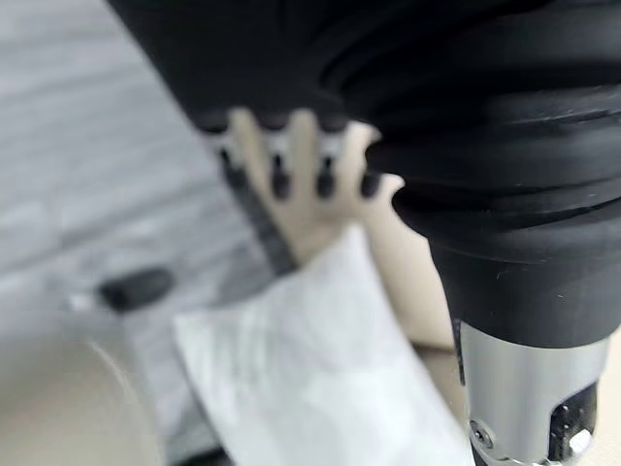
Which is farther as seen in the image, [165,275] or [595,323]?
[165,275]

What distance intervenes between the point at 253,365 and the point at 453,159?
0.447 metres

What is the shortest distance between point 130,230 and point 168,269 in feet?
0.358

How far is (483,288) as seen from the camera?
3.44 inches

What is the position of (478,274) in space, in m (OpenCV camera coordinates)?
(0.045, 0.007, 0.086)

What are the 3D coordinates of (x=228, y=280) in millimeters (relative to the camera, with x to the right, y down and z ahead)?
(-184, 61, 629)

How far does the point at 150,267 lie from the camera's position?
603 mm

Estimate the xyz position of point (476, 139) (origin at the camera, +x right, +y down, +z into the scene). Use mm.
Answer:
(32, -22, 60)

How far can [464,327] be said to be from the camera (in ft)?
0.336

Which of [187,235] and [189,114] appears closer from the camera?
[189,114]

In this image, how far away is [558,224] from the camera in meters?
0.065

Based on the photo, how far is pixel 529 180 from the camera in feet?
0.198

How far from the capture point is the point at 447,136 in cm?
6.4

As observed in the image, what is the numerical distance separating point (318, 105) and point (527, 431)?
12.4 centimetres

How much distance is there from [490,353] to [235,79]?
11.3 cm

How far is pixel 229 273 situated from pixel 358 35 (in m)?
0.610

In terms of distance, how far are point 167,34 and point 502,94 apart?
0.074m

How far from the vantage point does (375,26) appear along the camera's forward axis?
0.193 feet

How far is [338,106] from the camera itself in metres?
0.092

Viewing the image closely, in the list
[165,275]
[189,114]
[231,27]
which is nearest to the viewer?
[231,27]

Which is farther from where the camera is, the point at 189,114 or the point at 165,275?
the point at 165,275

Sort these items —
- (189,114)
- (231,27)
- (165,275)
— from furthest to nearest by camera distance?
(165,275), (189,114), (231,27)

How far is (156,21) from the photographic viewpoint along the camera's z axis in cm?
6.9
